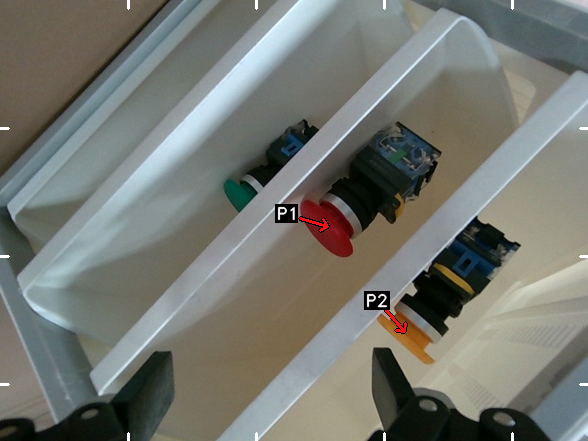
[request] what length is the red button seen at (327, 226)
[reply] 3.9cm
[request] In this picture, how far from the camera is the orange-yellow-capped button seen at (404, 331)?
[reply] 18.5cm
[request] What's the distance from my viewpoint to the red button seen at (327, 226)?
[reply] 19.2cm
